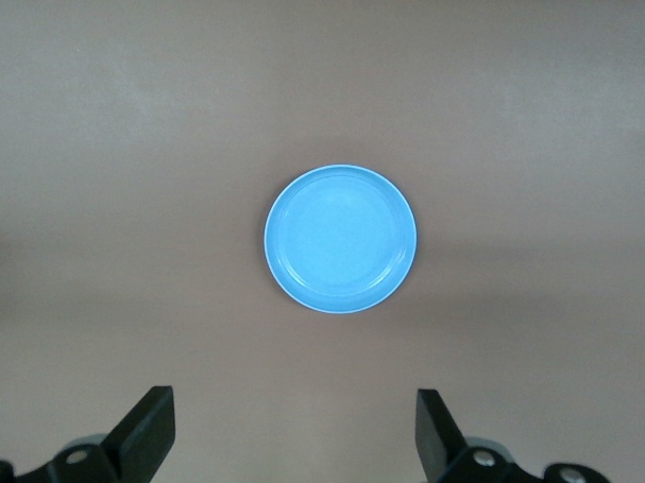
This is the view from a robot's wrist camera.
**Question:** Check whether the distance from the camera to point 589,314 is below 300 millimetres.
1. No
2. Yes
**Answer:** 1.

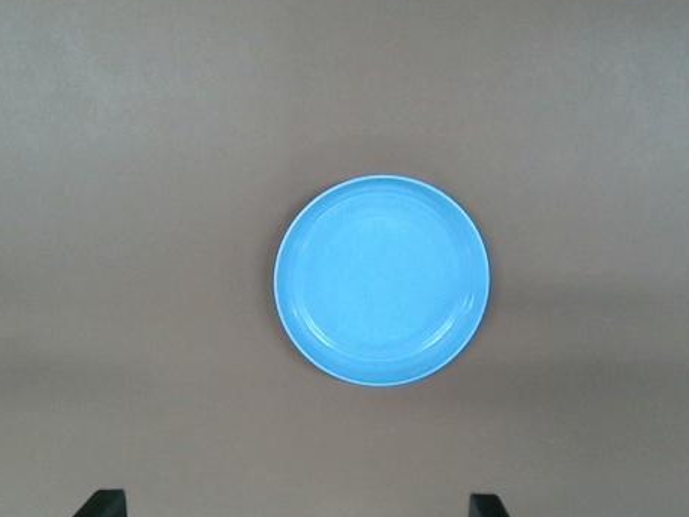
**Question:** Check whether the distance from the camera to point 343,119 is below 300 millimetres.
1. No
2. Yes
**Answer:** 1.

